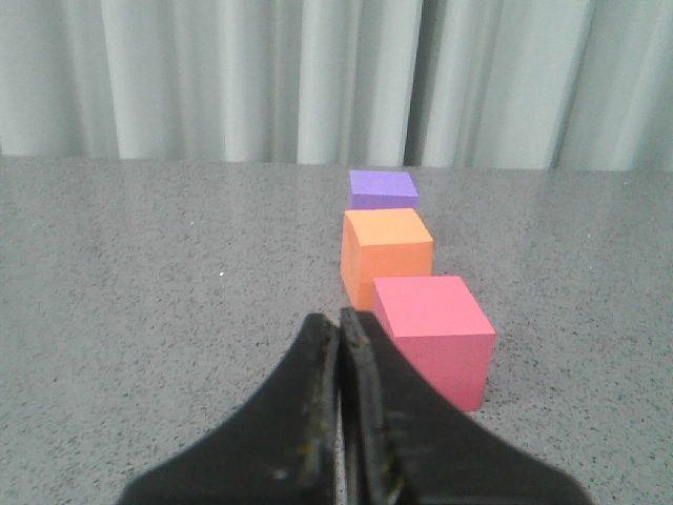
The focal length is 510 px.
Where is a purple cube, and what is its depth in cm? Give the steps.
Location: (374, 188)
Edge pixels: (351, 189), (415, 189)
Size in the image = 415 - 351 = 64 px
Actual size ≈ 6.0 cm
Distance = focal length · actual size / size in the image = 510 · 6.0 / 64 = 47.8 cm
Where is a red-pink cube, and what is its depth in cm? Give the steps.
Location: (431, 316)
Edge pixels: (405, 277), (482, 392)
Size in the image = √((482 - 405)² + (392 - 277)²) = 138 px
Actual size ≈ 8.3 cm
Distance = focal length · actual size / size in the image = 510 · 8.3 / 138 = 30.7 cm
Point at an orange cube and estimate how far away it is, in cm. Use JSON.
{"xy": [386, 242], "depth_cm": 38.0}
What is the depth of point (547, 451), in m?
0.297
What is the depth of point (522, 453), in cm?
6.5
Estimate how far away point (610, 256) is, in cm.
50.9
